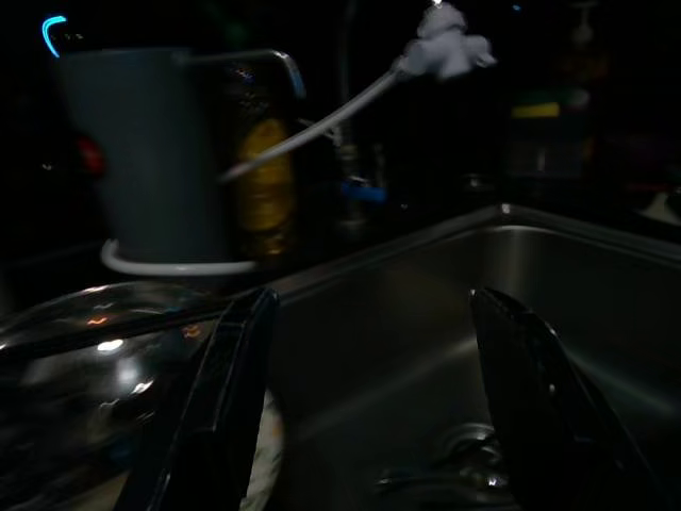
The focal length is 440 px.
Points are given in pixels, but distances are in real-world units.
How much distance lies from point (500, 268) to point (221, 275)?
16.36 inches

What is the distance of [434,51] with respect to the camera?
37.8cm

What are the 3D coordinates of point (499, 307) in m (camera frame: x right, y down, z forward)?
(0.034, 0.012, 0.095)

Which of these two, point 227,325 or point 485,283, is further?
point 485,283

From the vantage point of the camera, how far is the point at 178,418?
66mm

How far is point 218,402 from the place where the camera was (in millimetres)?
69

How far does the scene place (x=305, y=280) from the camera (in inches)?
20.38

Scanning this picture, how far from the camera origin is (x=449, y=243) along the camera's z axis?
0.61 meters

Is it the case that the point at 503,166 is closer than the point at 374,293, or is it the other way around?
the point at 374,293

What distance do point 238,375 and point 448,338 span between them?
2.002 feet

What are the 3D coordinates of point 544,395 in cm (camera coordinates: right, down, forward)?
(3.3, 2.4, 7.2)

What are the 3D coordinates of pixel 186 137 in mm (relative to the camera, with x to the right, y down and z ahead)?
(-145, -106, 400)

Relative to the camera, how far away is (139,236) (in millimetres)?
411

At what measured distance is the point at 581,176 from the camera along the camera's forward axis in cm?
73.2

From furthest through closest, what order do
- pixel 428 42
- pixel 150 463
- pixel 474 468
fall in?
pixel 474 468, pixel 428 42, pixel 150 463

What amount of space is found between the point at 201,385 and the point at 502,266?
63.4 cm

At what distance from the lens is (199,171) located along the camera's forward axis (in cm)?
42.0

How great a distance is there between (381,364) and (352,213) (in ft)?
0.69

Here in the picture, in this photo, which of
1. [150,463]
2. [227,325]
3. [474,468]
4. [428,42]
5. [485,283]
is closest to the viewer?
[150,463]

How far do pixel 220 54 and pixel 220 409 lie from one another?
14.76 inches

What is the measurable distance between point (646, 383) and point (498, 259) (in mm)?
245

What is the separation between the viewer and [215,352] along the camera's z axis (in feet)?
0.26

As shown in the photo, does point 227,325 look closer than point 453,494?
Yes
